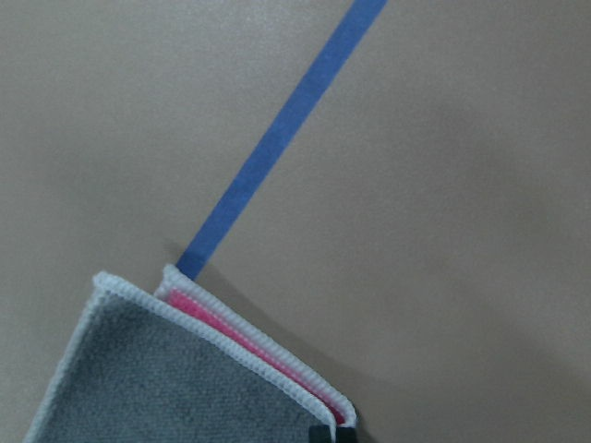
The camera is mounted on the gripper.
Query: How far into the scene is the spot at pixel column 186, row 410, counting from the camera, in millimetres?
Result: 169 millimetres
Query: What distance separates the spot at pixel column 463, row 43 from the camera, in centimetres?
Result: 15.0 centimetres
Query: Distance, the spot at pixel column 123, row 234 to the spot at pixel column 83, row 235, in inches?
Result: 0.8 inches
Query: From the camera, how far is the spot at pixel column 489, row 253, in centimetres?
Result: 15.1 centimetres
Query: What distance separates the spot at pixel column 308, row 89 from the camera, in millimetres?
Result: 162 millimetres
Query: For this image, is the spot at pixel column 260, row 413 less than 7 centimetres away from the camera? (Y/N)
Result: N
